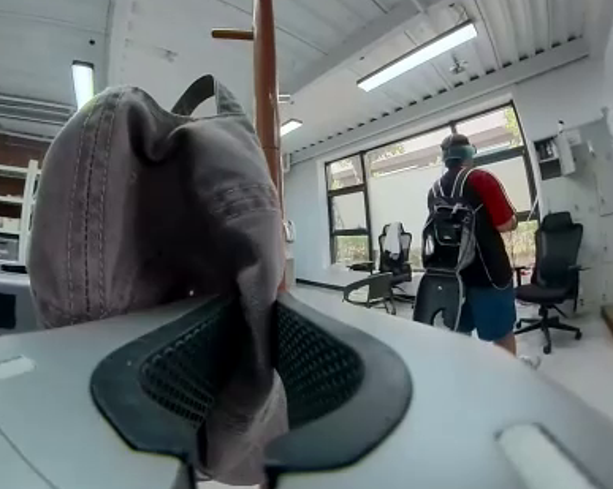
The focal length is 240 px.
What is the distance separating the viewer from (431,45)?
1.464m

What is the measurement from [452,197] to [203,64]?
2523mm

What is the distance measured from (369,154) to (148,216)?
4.532 metres

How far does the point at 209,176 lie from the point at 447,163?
1.698 m

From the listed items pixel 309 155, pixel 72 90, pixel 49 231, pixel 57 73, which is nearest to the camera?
pixel 49 231

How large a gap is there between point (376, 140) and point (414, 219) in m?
1.465

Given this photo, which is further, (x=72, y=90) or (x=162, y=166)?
(x=72, y=90)

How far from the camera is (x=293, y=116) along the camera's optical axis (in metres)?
3.360

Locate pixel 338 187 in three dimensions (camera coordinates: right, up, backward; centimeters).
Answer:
(64.5, 109.8, -468.3)

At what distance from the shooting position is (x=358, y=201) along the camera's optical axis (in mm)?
4493

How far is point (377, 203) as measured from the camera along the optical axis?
420.7 cm

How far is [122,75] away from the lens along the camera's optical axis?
1692 millimetres

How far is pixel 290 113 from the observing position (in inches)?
127.94

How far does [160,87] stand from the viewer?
208.8cm

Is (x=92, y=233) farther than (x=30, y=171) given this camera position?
No

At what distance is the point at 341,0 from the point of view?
1.298m

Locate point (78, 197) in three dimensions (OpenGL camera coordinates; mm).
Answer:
(-102, 15, -77)

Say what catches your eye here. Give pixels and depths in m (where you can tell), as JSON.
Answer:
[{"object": "cap", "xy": [159, 220], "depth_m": 0.099}, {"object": "backpack", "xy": [468, 253]}, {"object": "rack", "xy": [265, 60], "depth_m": 0.241}]
